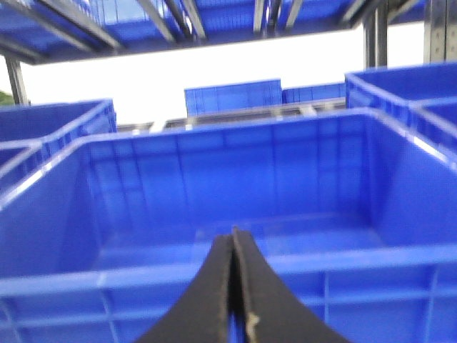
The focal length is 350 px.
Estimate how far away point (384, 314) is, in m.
0.227
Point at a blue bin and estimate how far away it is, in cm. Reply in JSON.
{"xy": [343, 196], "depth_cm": 54.0}
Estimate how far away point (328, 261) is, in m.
0.212
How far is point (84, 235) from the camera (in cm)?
48.7
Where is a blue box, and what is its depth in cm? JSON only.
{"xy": [264, 93], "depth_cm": 159.0}
